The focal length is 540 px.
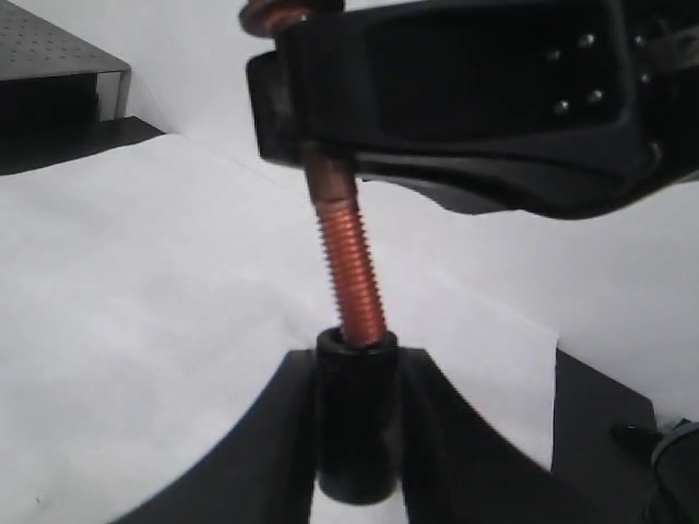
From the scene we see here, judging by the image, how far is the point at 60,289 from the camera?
1.457 ft

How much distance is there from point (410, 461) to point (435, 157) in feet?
0.19

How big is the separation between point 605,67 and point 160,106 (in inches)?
28.03

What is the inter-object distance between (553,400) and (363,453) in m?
0.50

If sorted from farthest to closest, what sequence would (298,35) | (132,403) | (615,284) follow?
(615,284) → (132,403) → (298,35)

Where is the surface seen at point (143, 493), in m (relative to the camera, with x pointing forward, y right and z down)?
(0.330, -0.125, 0.155)

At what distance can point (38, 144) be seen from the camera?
619 millimetres

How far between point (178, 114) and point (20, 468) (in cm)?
51.1

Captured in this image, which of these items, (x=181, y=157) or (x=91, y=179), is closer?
(x=91, y=179)

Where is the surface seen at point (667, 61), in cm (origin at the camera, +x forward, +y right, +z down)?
(11.3, 6.6, -3.7)

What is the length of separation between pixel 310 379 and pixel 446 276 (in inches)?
22.36

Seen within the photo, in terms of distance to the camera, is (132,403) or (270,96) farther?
(132,403)

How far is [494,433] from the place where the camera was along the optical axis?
3.24 inches

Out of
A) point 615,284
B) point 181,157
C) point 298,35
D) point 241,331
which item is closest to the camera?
point 298,35

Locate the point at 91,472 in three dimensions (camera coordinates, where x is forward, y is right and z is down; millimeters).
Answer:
(329, -156, 141)

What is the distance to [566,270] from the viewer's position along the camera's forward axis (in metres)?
0.60

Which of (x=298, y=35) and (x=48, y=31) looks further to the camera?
(x=48, y=31)

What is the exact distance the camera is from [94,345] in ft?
1.34

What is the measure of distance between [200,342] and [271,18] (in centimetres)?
38.4

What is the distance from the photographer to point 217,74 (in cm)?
67.8

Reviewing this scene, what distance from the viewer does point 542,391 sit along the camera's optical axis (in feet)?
1.79

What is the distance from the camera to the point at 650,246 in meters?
0.55

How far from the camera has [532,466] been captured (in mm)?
73
